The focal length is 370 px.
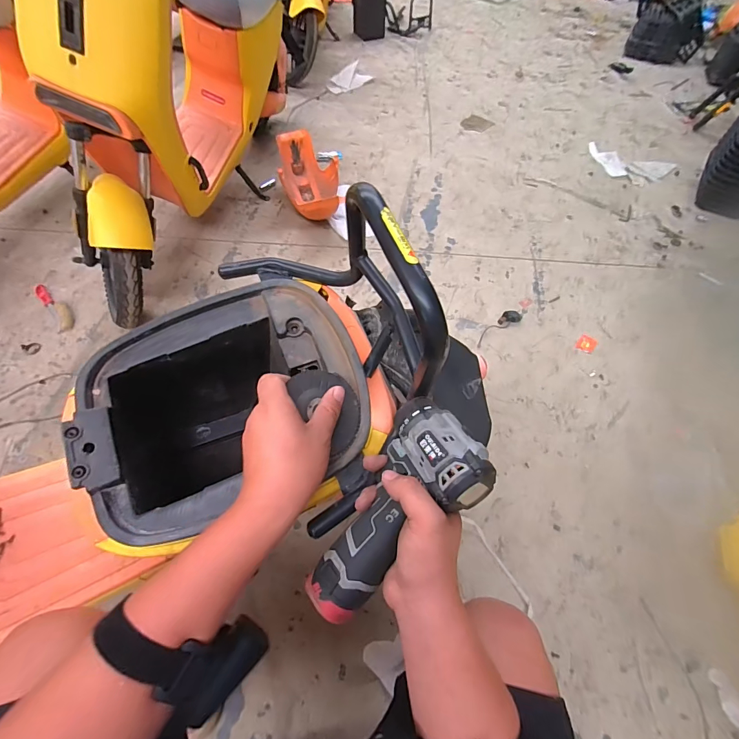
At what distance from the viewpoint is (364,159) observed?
1.83 meters

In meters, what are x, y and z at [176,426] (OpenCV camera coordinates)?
(-0.339, 0.100, 0.651)

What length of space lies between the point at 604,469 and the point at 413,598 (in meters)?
0.99

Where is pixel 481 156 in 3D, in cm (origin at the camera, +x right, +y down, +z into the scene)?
(56.3, -106.9, 186.4)

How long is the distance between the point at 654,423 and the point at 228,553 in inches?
50.78

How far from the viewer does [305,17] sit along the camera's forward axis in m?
2.06

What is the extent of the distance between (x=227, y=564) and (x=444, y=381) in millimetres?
388

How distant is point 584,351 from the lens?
123.6 centimetres

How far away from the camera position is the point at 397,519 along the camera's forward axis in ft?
1.07

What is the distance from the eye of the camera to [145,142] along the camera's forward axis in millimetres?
901

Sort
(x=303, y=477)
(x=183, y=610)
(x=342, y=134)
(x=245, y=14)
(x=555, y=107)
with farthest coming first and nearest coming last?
(x=555, y=107) → (x=342, y=134) → (x=245, y=14) → (x=303, y=477) → (x=183, y=610)

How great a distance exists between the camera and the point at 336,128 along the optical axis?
6.544 ft

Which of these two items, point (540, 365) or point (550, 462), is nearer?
point (550, 462)

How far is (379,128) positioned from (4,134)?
1.58 meters

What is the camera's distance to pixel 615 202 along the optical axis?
1728 mm

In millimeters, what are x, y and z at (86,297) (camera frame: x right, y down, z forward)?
(-959, -244, 1256)

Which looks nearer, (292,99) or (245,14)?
(245,14)

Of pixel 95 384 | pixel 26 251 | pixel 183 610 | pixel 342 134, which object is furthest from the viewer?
pixel 342 134

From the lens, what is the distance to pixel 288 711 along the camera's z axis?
2.377ft

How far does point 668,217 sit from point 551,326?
3.289 ft

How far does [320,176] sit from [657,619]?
70.09 inches

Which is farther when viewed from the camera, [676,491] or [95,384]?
[676,491]

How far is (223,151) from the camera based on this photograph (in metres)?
1.36
